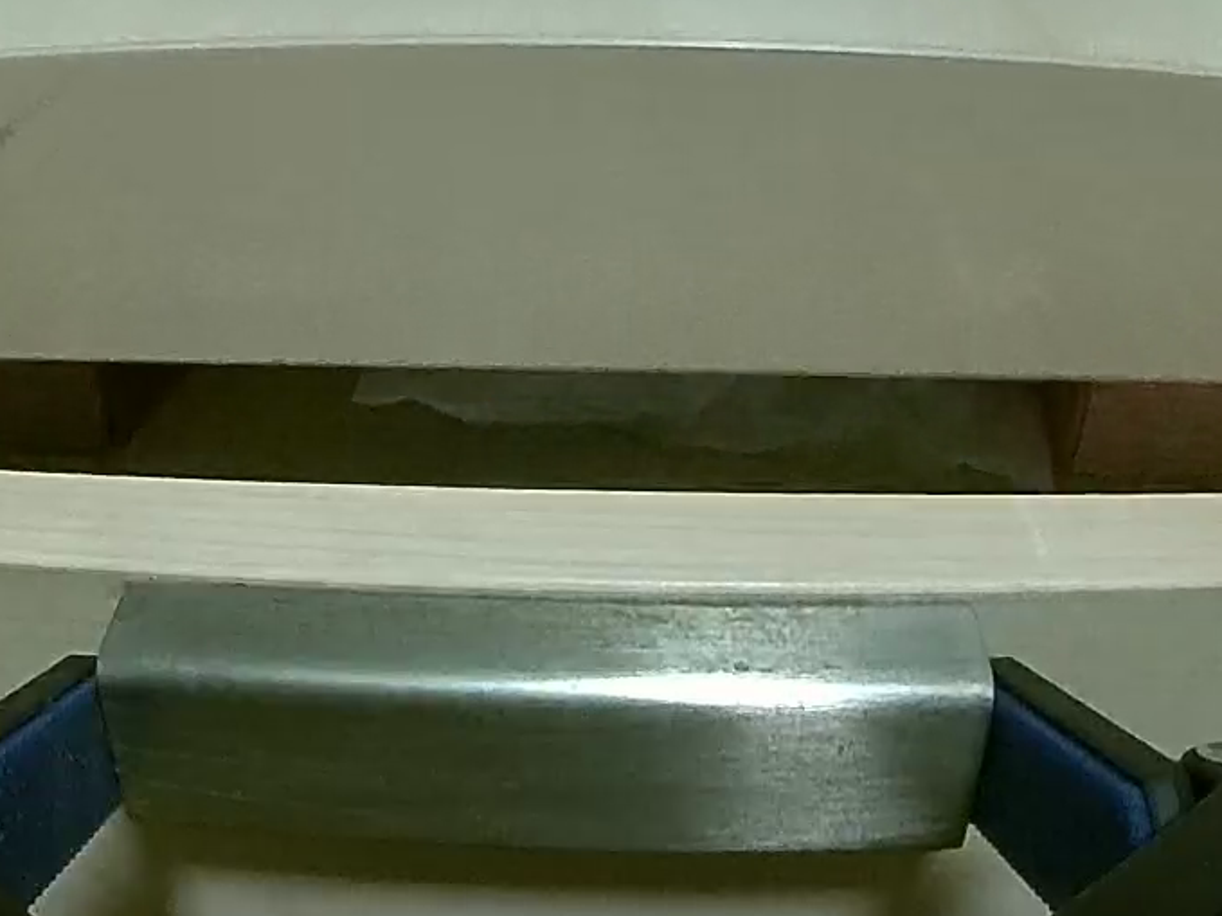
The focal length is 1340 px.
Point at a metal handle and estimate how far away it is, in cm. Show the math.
Location: (539, 722)
Endpoints: (540, 855), (545, 592)
Apparent size = √((545 - 540)² + (855 - 592)²) = 263 px
True size ≈ 2.6 cm
Depth = focal length × true size / apparent size = 1340 × 2.6 / 263 = 13.2 cm
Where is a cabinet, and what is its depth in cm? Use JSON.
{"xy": [526, 191], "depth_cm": 16.9}
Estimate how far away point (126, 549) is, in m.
0.141
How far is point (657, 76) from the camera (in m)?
0.161
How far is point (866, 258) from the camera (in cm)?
17.0
